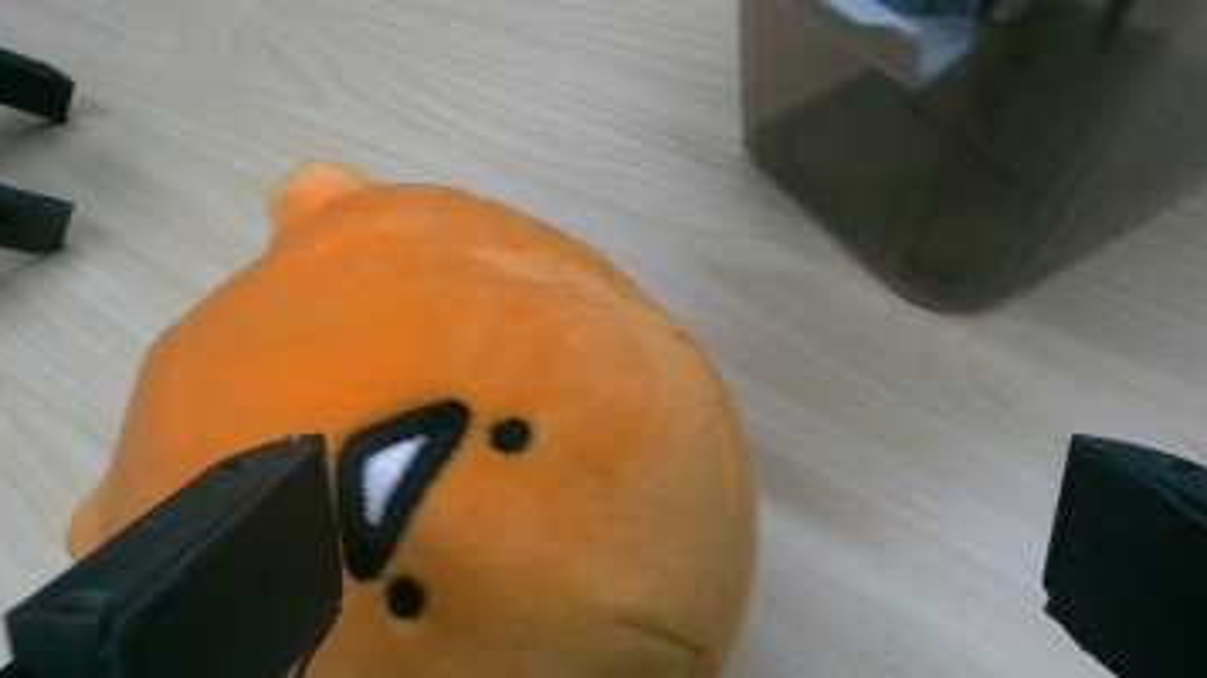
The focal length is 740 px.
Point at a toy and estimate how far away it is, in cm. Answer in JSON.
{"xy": [428, 333], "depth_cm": 11.6}
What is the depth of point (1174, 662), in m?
0.072
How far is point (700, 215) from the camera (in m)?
0.281
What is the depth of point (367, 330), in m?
0.116
